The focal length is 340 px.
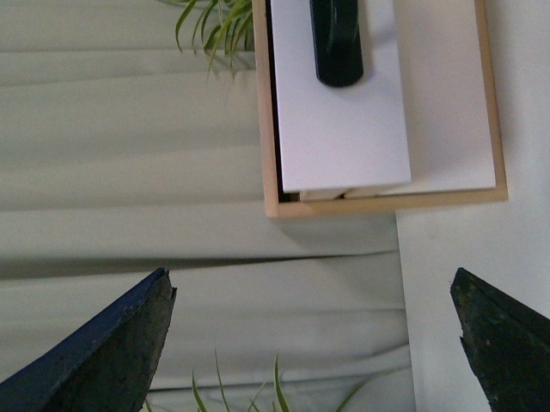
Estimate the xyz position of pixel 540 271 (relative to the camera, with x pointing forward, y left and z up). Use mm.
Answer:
(273, -214, -49)

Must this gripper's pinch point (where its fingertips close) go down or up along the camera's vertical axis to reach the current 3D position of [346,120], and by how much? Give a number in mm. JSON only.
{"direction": "up", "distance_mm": 74}

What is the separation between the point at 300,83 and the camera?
21.4cm

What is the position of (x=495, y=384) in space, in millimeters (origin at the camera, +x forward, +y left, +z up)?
(83, -54, -42)

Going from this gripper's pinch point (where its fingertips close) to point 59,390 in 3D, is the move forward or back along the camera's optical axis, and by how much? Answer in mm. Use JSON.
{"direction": "back", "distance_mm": 44}

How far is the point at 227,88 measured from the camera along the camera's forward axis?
1.917 ft

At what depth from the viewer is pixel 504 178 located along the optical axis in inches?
11.90

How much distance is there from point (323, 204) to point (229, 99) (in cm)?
36.7

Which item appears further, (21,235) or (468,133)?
(21,235)

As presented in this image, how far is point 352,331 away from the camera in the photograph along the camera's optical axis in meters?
0.559

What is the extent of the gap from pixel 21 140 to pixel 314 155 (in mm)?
589

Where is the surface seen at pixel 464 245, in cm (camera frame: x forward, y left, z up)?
(38.3, -21.3, -4.0)

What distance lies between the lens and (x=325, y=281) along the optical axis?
553 millimetres

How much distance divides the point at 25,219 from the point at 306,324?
481 millimetres

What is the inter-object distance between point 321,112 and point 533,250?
21.6cm

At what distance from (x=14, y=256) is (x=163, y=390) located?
12.58 inches

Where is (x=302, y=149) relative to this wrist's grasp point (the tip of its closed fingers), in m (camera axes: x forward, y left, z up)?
(0.110, -0.007, 0.056)

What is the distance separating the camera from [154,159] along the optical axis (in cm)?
59.2

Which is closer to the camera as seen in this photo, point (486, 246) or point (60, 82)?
point (486, 246)

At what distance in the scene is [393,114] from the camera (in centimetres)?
21.3

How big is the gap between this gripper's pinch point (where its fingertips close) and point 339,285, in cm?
47.4

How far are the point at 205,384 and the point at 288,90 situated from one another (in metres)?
0.471

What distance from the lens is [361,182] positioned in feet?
0.692

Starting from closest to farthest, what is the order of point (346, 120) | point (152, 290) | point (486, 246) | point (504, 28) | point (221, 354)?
point (152, 290), point (346, 120), point (504, 28), point (486, 246), point (221, 354)

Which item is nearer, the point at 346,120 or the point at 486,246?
the point at 346,120

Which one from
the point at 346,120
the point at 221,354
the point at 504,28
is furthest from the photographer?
the point at 221,354

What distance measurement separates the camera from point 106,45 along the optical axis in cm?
59.3
